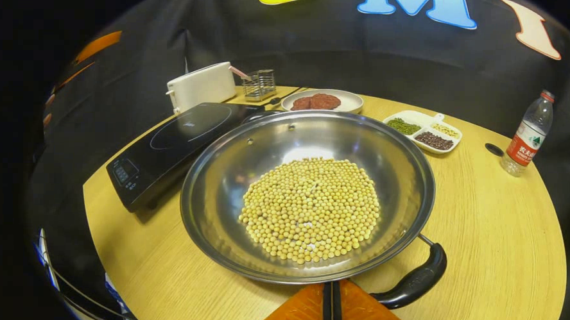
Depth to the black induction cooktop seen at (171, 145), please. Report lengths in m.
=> 0.356
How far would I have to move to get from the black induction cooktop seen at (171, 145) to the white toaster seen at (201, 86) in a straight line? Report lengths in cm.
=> 33.1
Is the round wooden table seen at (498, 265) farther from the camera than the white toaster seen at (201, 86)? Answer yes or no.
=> no
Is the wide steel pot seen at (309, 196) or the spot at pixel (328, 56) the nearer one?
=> wide steel pot seen at (309, 196)
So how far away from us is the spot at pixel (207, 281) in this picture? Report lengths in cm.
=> 18.1
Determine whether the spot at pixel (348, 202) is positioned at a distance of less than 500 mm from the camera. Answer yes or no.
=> yes
